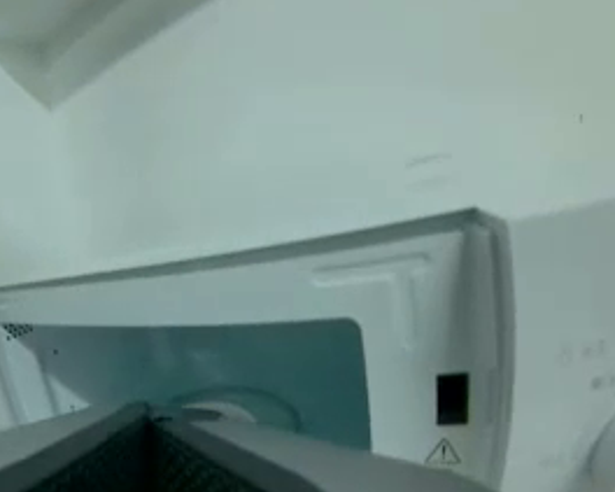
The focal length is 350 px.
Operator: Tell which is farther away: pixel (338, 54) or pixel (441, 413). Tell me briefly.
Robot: Probably pixel (338, 54).
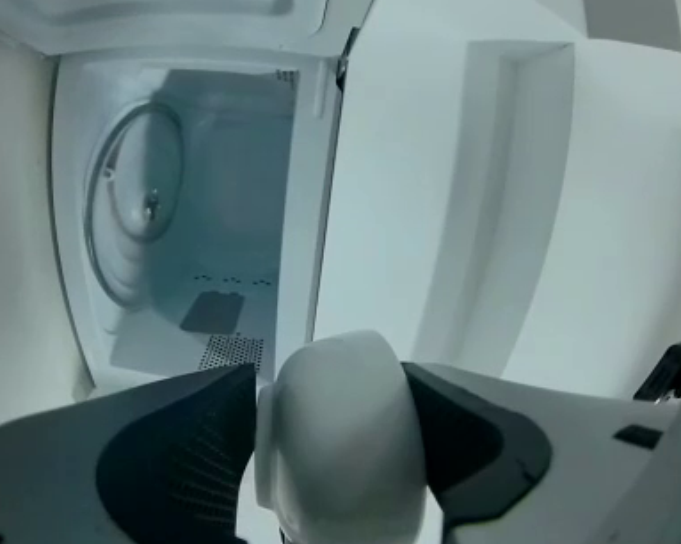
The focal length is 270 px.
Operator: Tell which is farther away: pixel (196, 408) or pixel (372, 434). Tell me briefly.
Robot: Probably pixel (372, 434).
